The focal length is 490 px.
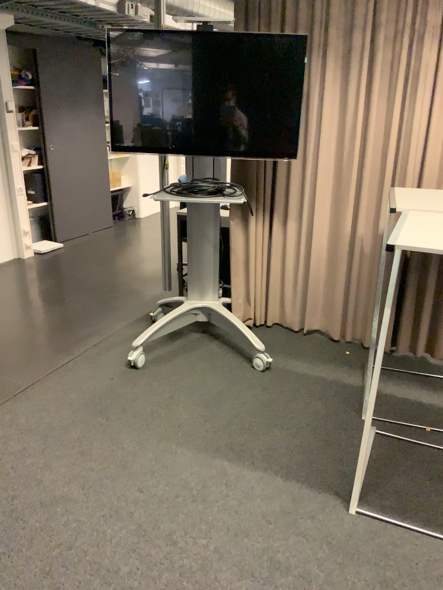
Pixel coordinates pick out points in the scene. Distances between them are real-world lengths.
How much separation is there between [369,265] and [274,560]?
1.96 m

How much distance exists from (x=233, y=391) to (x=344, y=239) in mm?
1219

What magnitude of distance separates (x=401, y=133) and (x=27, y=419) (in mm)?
2525

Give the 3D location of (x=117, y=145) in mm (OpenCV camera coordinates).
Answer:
(-590, -823, 2820)

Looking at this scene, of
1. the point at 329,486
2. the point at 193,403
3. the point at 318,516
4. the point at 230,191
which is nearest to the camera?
the point at 318,516

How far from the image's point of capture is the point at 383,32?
2707mm

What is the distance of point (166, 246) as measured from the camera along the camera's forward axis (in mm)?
3438

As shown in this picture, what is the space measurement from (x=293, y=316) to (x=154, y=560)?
2020mm

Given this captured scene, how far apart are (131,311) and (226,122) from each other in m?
1.68

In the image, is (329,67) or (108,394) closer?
(108,394)

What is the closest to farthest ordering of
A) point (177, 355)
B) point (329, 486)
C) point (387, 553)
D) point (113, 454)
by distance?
point (387, 553), point (329, 486), point (113, 454), point (177, 355)

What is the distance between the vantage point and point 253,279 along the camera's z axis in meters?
3.44

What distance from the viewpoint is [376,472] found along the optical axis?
2141 millimetres

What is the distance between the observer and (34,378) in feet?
9.32

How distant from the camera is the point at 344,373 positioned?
295cm

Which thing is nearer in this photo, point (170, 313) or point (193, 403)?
point (193, 403)

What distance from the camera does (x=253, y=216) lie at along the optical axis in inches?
130

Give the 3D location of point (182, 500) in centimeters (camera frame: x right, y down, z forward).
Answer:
(-15, 85, 198)

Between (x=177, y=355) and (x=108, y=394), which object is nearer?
(x=108, y=394)

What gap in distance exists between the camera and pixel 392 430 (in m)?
2.35

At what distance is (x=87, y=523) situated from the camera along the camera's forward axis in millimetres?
1865

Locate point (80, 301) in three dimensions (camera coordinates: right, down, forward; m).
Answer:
(-1.13, 0.11, 3.97)

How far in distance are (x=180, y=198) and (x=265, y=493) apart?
1.65 metres
